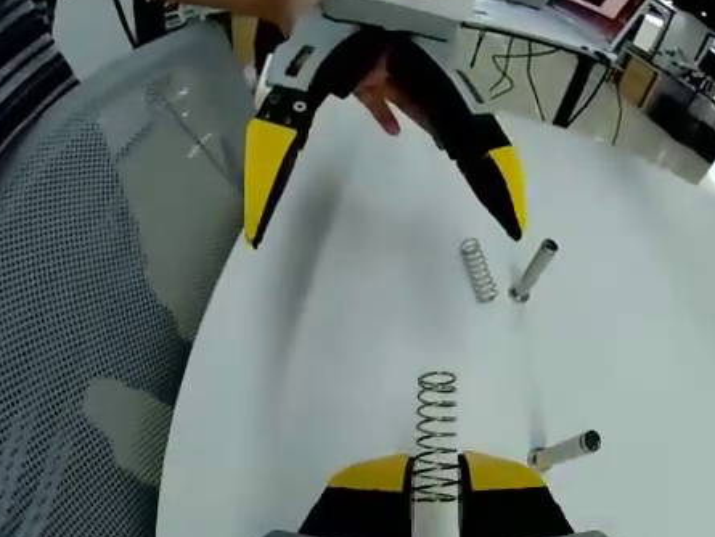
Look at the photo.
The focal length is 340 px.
lens-to-pixel (x=649, y=320) distance: 22 cm
viewer distance to pixel (x=436, y=397): 19 cm
pixel (x=347, y=230) z-depth: 28 cm
pixel (x=236, y=258)/pixel (x=551, y=219) farther from lens: pixel (x=551, y=219)
pixel (x=336, y=258) depth estimate: 26 cm
pixel (x=632, y=454) distance to camera: 15 cm
estimated 3D distance, pixel (x=236, y=258) to pixel (x=632, y=454): 33 cm
